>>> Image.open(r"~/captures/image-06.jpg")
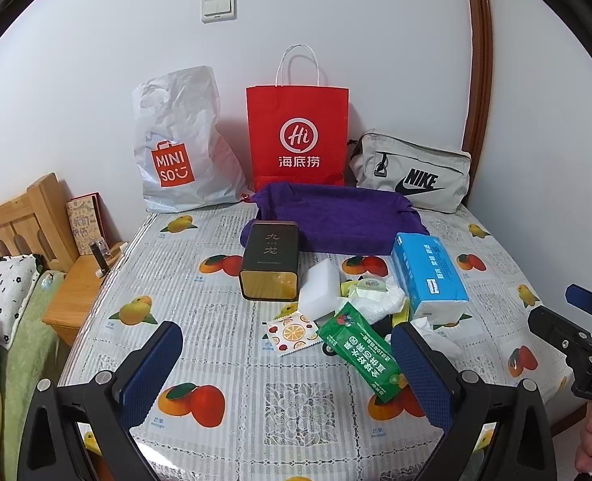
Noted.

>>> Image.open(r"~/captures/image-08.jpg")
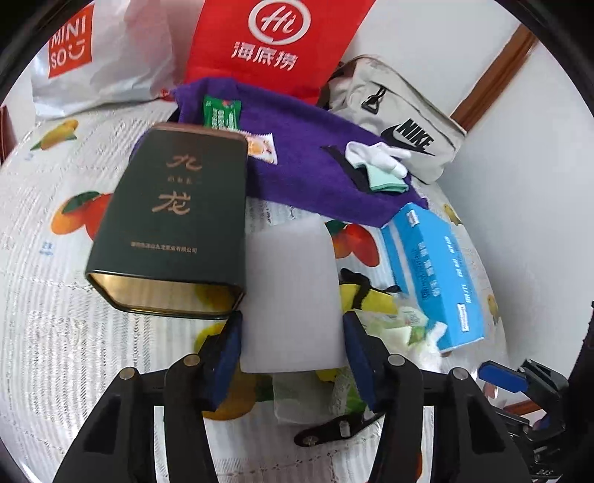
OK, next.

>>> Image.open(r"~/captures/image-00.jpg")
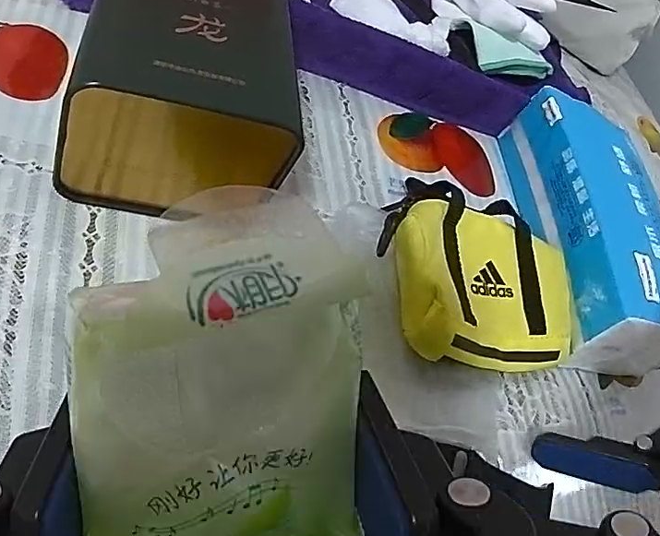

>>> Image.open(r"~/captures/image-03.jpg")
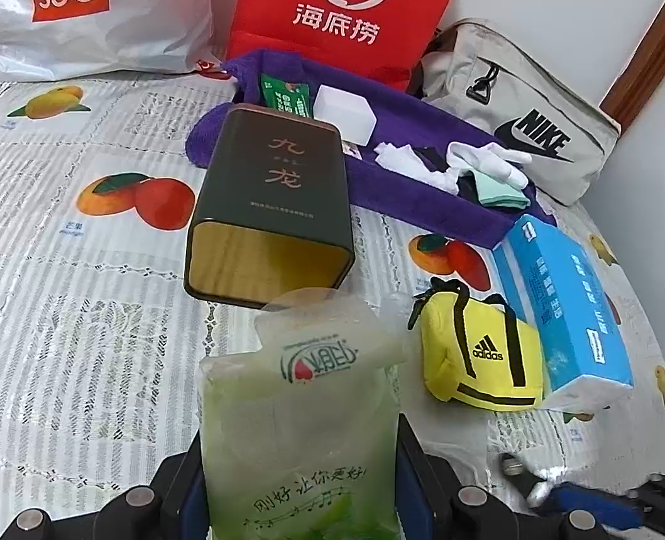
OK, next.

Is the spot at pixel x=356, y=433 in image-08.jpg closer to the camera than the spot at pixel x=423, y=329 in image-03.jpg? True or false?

True

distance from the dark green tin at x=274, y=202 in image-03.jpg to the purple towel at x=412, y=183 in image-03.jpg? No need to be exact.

15cm

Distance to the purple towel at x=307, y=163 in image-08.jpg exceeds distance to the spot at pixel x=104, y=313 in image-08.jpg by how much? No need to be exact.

16cm

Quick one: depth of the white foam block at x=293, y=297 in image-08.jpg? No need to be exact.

11cm

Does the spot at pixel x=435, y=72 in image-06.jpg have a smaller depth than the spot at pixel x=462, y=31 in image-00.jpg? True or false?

False

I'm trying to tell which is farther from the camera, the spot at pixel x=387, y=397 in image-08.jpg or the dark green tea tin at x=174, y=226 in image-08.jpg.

The dark green tea tin at x=174, y=226 in image-08.jpg

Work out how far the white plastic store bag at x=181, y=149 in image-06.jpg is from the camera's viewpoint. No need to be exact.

44cm

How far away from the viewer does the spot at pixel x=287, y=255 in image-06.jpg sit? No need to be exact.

35cm

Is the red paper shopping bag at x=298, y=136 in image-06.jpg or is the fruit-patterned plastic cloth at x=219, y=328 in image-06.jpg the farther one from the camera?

The red paper shopping bag

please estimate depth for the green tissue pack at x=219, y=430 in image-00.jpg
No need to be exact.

8cm

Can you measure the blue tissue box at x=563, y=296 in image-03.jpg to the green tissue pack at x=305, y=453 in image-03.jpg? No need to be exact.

25cm

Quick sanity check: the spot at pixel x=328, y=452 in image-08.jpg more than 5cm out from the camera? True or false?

True

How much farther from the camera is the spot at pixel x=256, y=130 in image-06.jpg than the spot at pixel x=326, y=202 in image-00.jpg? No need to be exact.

27cm

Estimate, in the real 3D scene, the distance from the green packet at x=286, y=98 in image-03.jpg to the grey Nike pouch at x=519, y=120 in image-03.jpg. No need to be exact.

31cm

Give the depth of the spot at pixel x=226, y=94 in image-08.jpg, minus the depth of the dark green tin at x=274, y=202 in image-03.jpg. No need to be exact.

8cm

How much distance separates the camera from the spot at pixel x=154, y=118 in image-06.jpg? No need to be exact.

39cm

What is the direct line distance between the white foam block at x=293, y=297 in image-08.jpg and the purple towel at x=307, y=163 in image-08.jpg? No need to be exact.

21cm

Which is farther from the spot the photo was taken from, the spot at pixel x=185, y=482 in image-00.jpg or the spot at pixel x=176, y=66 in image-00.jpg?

The spot at pixel x=176, y=66 in image-00.jpg

